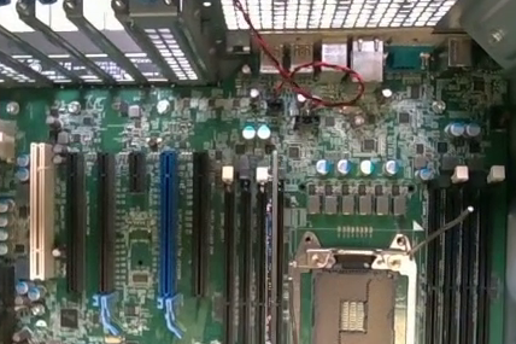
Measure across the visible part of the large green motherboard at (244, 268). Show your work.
True span ≈ 30.8 cm
Endpoints: (17, 279), (502, 256)
Span in the image = √((502 - 17)² + (279 - 256)²) = 486 px
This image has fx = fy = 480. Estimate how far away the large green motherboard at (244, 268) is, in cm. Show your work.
Depth = focal length × true span / span in the image = 480 × 30.8 / 486 = 30.4 cm
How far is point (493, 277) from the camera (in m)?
0.288
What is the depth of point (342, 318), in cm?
29.7
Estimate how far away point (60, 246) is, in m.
0.311
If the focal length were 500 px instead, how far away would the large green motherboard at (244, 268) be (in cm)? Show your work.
Depth = focal length × true span / span in the image = 500 × 30.8 / 486 = 31.7 cm
